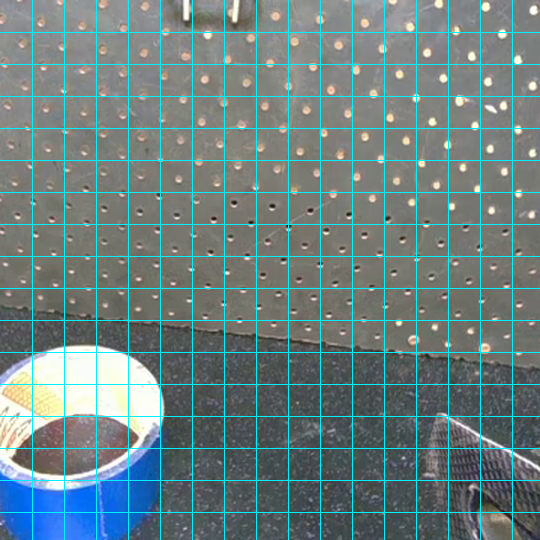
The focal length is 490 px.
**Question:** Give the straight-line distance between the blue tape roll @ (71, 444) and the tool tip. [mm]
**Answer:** about 208 millimetres

